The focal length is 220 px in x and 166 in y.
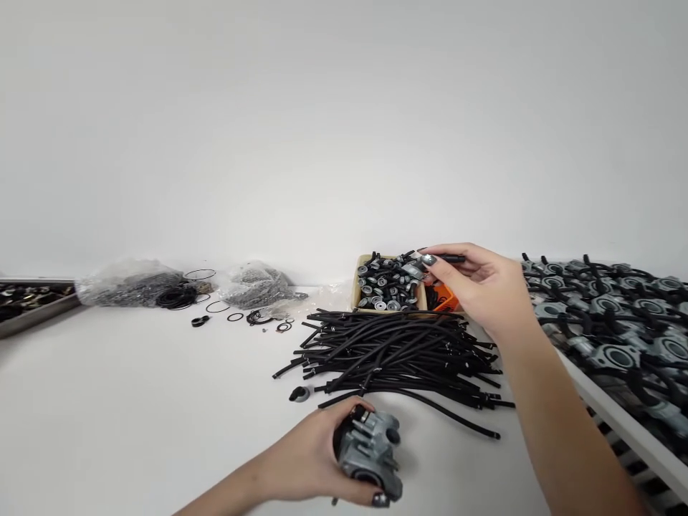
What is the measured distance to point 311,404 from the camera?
1.063 feet

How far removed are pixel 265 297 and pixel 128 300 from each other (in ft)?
1.052

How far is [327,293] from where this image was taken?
0.536m

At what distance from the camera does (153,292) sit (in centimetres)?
61.2

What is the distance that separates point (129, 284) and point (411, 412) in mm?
732

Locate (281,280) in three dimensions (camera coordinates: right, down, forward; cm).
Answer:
(-15.9, 7.7, 61.1)

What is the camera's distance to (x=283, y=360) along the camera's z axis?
0.398 meters

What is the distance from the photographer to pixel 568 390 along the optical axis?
153 mm

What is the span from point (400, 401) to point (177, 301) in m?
0.578

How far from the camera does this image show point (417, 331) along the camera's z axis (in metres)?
0.347

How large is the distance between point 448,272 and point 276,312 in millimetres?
459

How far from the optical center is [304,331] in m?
0.476

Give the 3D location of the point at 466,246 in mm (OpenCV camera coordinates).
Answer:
(109, -14, 186)

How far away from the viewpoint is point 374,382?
33.8 centimetres

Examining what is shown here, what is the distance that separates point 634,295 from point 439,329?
37.6cm

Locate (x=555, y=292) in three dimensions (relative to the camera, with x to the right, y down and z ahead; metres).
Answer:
(0.362, 0.079, 0.340)

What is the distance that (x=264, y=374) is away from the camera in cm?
37.4
